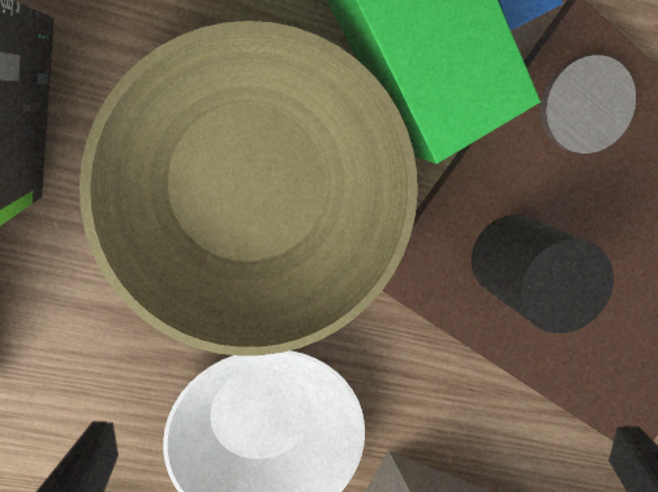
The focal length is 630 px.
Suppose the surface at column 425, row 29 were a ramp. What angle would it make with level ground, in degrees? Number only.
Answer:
0
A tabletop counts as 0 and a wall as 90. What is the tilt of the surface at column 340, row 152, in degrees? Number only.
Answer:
45
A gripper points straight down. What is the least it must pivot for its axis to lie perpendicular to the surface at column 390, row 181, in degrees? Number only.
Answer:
64
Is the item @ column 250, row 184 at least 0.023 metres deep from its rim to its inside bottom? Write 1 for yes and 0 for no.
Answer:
1
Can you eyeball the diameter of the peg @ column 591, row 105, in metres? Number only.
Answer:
0.047
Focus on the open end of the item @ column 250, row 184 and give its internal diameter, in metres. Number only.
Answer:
0.134
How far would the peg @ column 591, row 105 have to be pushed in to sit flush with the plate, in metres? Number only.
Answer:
0.006
